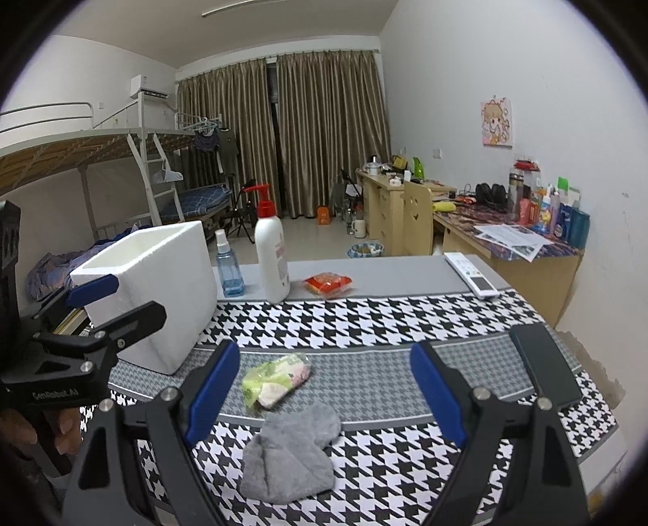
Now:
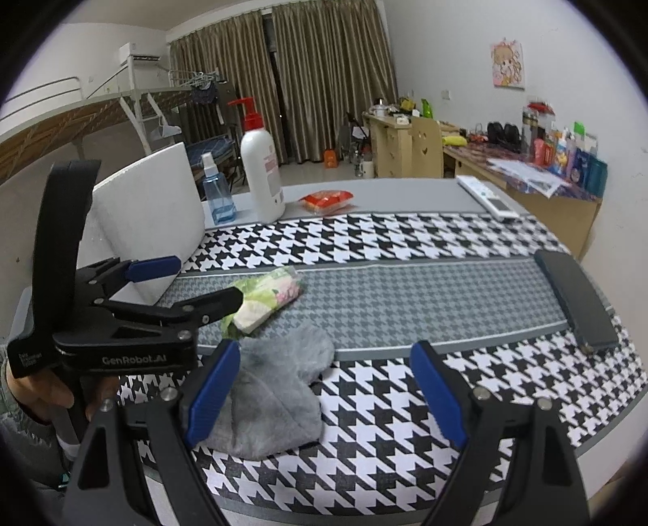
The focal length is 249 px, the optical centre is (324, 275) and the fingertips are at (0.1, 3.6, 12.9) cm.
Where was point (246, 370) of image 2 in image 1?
[272, 438]
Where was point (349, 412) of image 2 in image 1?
[353, 467]
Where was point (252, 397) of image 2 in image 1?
[278, 459]
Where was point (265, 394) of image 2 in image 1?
[288, 456]
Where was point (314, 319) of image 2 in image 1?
[322, 398]
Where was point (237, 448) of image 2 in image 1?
[271, 496]
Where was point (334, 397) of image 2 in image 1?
[341, 457]
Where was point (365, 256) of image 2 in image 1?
[363, 342]
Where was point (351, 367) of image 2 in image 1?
[353, 436]
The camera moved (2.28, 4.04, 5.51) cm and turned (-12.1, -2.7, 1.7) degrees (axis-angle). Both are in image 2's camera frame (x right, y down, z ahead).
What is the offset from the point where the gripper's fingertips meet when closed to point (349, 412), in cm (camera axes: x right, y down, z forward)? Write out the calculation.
Same point in image 1: (353, 467)
Lens distortion: too large to triangulate
Estimated depth ≈ 15.0 cm
Right of the camera ≈ 1.7 cm
Down from the camera ≈ 9.3 cm
From the fingertips = (right, down, depth) - fingertips = (1.7, 9.3, 15.0) - (0.1, 3.6, 12.9) = (1.6, 5.7, 2.1) cm
Between the fingers? no
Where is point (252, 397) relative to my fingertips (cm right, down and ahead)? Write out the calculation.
Same point in image 1: (278, 459)
Lens distortion: noticeable, but triangulation still works here
Corrected for the turn = (278, 459) rotated by (12.1, 2.7, -1.7) degrees = (299, 388)
Parallax in x = 299 - 252 = 47 px
Pixels from centre = 299 - 324 = -25 px
Depth = (focal length * move right - pixels from centre * move ahead) / parallax = (249 * 2.28 - (-25) * 5.51) / 47 = (567.72 - (-137.75)) / 47 = 705.47 / 47 = 15.0 cm
Right of the camera ≈ -4.9 cm
Down from the camera ≈ 8.4 cm
From the fingertips = (right, down, depth) - fingertips = (-4.9, 8.4, 15.0) - (0.1, 3.6, 12.9) = (-5.0, 4.8, 2.1) cm
Between the fingers? no
